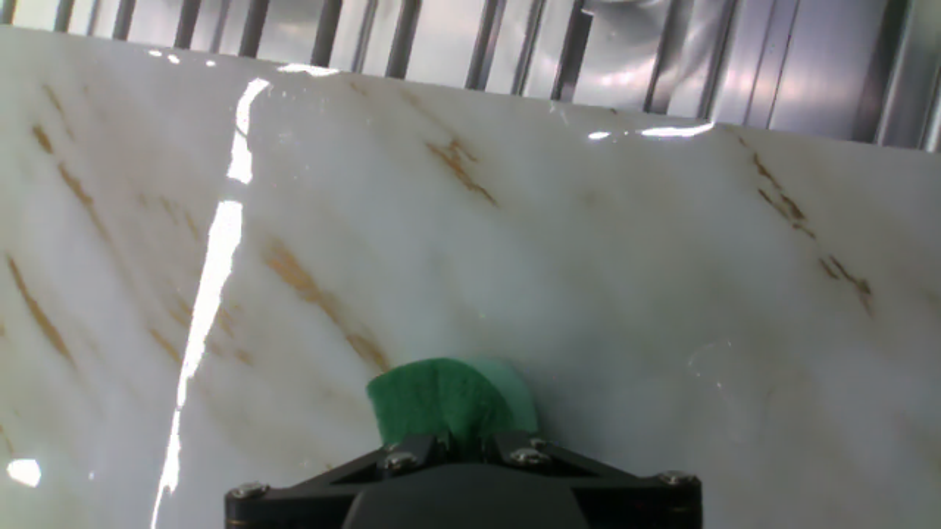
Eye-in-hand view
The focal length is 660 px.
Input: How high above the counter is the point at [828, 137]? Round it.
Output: ~0 cm
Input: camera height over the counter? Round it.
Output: ~28 cm
